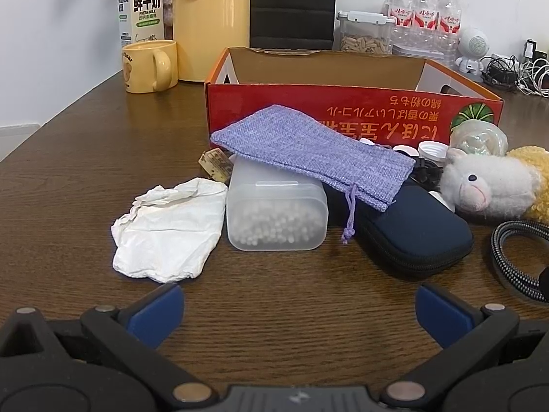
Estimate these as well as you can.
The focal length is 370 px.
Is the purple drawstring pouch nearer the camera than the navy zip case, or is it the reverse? I'd say the navy zip case.
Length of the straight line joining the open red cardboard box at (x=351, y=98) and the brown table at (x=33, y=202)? They're about 325 mm apart.
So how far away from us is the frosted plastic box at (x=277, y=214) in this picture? Roughly 231 mm from the viewpoint.
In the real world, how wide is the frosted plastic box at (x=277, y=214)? The frosted plastic box at (x=277, y=214): about 65 mm.
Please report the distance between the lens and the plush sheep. Approximately 253 mm.
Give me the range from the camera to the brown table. It's about 277 mm away.
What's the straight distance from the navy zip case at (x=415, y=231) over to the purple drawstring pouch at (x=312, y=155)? Roughly 91 mm.
